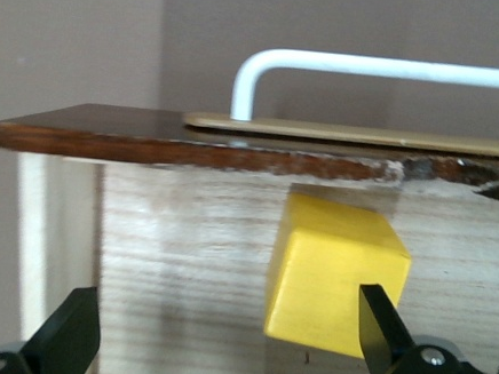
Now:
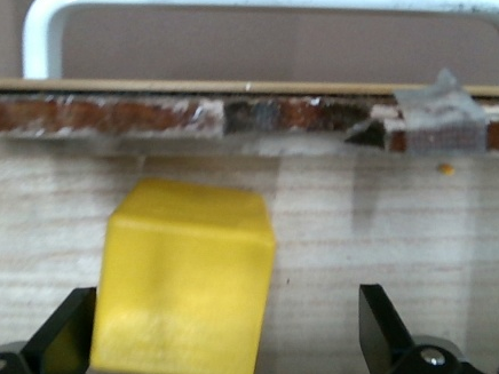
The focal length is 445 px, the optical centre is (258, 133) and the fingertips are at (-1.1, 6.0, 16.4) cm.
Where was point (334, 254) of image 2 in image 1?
[434, 268]
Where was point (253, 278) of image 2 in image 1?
[392, 284]
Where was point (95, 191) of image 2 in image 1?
[252, 199]
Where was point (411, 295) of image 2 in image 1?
[494, 309]
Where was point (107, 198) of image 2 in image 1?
[260, 205]
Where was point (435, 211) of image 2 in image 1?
out of view
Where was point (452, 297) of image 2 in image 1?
out of view
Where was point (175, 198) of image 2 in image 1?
[325, 215]
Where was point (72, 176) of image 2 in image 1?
[236, 186]
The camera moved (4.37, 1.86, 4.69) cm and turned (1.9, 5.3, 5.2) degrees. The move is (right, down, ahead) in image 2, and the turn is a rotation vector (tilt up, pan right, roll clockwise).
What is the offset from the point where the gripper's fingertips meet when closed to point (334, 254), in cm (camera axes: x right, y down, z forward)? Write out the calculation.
Match in image 1: (434, 268)
Lens distortion: small
With the camera's turn undone = (434, 268) rotated by (-1.9, -5.3, -5.2) degrees = (401, 265)
Disparity in x = 401 - 334 = 67 px
Pixels from centre = 401 - 258 = 143 px
Depth = (focal length × move right - pixels from centre × move ahead) / disparity = (445 × 4.37 - 143 × 4.69) / 67 = (1944.65 - 670.67) / 67 = 1273.98 / 67 = 19.0 cm
Right of the camera = (x - centre x) × depth / focal length = (334 - 258) × 19.0 / 445 = 3.2 cm
Down from the camera = (y - centre y) × depth / focal length = (254 - 133) × 19.0 / 445 = 5.2 cm
Offset = (right, down, depth) - fingertips = (3.2, 5.2, 19.0) - (-1.1, 6.0, 16.4) = (4.3, -0.8, 2.6) cm
Is that point where the fingertips would close? no
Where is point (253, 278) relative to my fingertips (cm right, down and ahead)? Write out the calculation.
Match in image 1: (392, 284)
Lens distortion: small
With the camera's turn undone = (392, 284) rotated by (-1.9, -5.3, -5.2) degrees = (363, 286)
Disparity in x = 363 - 253 = 110 px
Pixels from centre = 363 - 258 = 105 px
Depth = (focal length × move right - pixels from centre × move ahead) / disparity = (445 × 4.37 - 105 × 4.69) / 110 = (1944.65 - 492.45) / 110 = 1452.2 / 110 = 13.2 cm
Right of the camera = (x - centre x) × depth / focal length = (253 - 258) × 13.2 / 445 = -0.1 cm
Down from the camera = (y - centre y) × depth / focal length = (278 - 133) × 13.2 / 445 = 4.3 cm
Offset = (right, down, depth) - fingertips = (-0.1, 4.3, 13.2) - (-1.1, 6.0, 16.4) = (1.0, -1.7, -3.2) cm
Is that point where the fingertips would close? no
